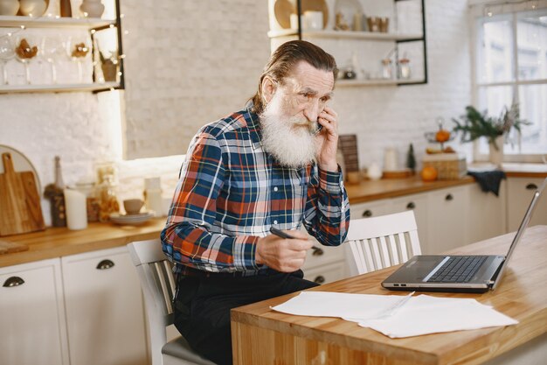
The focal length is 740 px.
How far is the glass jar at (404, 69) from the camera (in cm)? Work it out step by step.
Opposite edges: (403, 57), (405, 79)
Physical size ~ 17.6 cm
Size in the image = sqrt((405 - 403)**2 + (79 - 57)**2) = 22 px
Distance from the camera = focal length * physical size / size in the image = 740 * 17.6 / 22 = 592.0 cm
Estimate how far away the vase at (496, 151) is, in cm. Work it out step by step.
Opposite edges: (498, 136), (498, 167)
Physical size ~ 26.8 cm
Size in the image = 167 - 136 = 31 px
Distance from the camera = focal length * physical size / size in the image = 740 * 26.8 / 31 = 639.7 cm
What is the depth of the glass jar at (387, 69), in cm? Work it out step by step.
Opposite edges: (386, 57), (388, 78)
Physical size ~ 16.7 cm
Size in the image = sqrt((388 - 386)**2 + (78 - 57)**2) = 21 px
Distance from the camera = focal length * physical size / size in the image = 740 * 16.7 / 21 = 588.5 cm
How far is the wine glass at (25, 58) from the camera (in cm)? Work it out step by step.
Opposite edges: (35, 44), (26, 84)
Physical size ~ 21.0 cm
Size in the image = sqrt((35 - 26)**2 + (84 - 44)**2) = 41 px
Distance from the camera = focal length * physical size / size in the image = 740 * 21.0 / 41 = 379.0 cm
